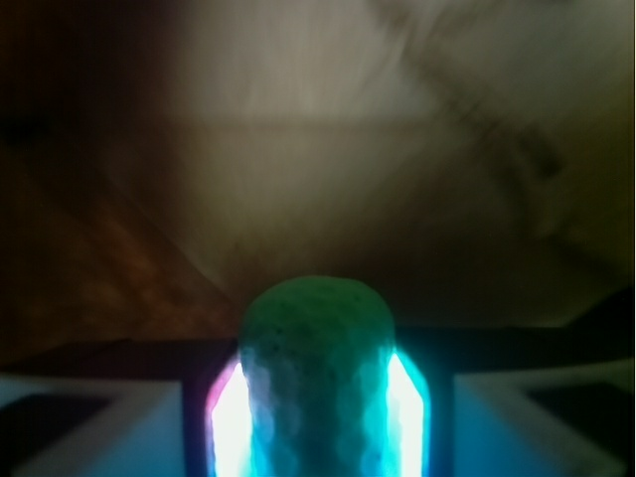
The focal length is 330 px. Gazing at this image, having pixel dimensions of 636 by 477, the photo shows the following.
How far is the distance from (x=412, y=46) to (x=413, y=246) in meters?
0.049

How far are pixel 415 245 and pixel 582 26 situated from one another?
0.062 metres

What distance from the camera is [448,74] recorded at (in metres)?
0.071

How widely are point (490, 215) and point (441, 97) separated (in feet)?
0.104

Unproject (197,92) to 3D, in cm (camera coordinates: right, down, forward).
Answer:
(-2.8, -4.0, 8.6)

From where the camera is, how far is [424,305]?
0.311 feet

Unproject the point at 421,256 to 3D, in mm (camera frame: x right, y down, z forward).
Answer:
(33, 4, 90)

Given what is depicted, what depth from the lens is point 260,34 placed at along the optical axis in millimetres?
77

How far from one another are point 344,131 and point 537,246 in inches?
2.28

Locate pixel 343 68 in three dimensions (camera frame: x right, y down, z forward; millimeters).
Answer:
(10, -41, 76)

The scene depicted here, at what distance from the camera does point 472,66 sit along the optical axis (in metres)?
0.070

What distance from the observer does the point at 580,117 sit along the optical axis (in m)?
0.068

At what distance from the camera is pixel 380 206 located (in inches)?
3.43

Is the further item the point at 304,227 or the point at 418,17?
the point at 304,227

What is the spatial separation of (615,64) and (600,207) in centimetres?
3.3

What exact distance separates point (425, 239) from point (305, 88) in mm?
50

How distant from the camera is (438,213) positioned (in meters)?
0.084

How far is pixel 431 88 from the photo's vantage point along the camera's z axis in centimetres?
7.3

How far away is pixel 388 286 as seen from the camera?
9.5cm
